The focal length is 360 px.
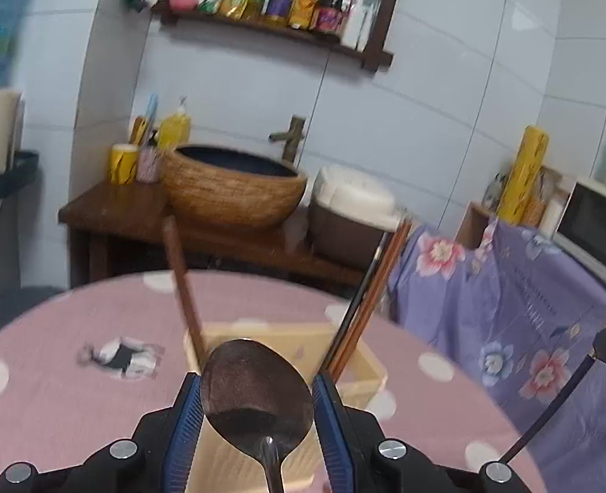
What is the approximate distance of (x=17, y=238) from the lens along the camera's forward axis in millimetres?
757

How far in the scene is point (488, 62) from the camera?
43.45 inches

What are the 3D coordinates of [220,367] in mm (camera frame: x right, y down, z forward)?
(-27, 39, 111)

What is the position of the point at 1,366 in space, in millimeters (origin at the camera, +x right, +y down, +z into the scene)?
(-337, 126, 286)

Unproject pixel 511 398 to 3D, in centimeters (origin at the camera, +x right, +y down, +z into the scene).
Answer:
(57.1, 37.9, 79.1)

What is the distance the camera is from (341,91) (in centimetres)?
111.7

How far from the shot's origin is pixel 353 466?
7.3cm

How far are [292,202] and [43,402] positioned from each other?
2.328ft

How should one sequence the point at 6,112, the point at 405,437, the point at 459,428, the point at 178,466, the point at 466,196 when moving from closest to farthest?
the point at 178,466 < the point at 405,437 < the point at 459,428 < the point at 6,112 < the point at 466,196

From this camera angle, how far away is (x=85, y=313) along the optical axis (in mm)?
423

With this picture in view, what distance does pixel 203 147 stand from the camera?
1.03 meters

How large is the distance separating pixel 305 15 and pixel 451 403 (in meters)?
1.05

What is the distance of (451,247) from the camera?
0.87 meters

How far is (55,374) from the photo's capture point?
1.028ft

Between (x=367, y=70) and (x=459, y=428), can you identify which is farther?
(x=367, y=70)

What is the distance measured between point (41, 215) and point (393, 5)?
4.021 ft

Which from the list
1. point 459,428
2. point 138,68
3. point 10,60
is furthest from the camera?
point 138,68

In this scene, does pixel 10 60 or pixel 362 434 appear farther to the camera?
pixel 10 60

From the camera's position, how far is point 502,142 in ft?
4.04

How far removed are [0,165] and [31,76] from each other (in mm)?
279

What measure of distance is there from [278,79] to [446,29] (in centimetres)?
64.0

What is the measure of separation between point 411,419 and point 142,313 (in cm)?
40.0

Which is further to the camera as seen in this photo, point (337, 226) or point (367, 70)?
point (367, 70)
